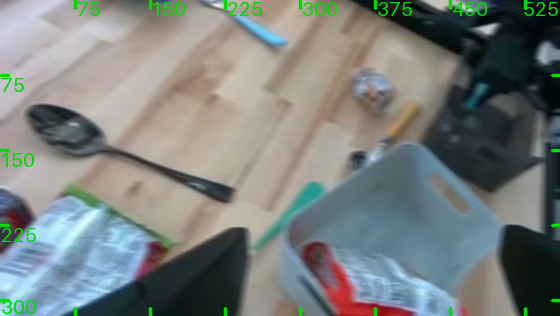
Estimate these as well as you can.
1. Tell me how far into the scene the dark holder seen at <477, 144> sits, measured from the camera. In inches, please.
Somewhere near 19.9 inches.
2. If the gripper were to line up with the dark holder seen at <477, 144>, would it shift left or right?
Looks like right.
